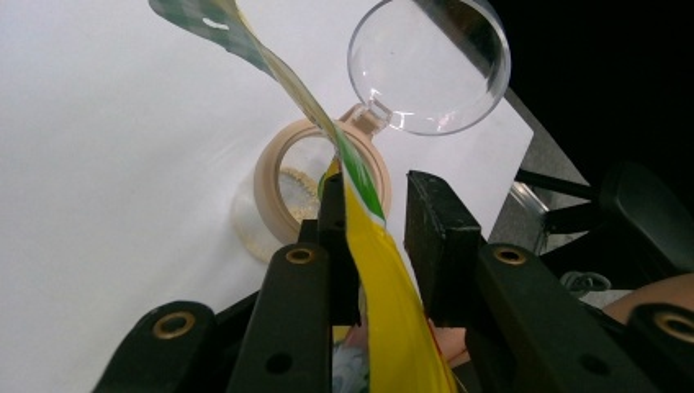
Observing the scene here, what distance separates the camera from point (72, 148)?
0.225 m

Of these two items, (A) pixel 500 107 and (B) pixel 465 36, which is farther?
(A) pixel 500 107

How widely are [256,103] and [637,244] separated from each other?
379 mm

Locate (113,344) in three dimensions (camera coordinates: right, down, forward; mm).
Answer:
(-140, 89, 211)

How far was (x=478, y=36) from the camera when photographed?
161 mm

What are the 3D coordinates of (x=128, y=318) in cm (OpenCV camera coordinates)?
(-13.5, 7.5, 21.7)

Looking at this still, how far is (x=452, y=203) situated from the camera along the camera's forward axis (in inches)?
3.49

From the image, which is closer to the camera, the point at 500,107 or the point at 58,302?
the point at 58,302

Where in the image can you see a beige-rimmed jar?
(282,184)

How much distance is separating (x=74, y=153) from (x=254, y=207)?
4.63 inches

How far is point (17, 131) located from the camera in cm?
21.4

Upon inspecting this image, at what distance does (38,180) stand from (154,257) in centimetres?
8.0

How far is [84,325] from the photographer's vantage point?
0.679ft

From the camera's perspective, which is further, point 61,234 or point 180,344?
point 61,234

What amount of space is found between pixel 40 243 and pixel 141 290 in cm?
6.2

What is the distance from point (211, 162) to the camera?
0.263 meters

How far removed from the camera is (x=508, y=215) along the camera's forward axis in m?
1.399

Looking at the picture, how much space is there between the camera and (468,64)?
17.4cm
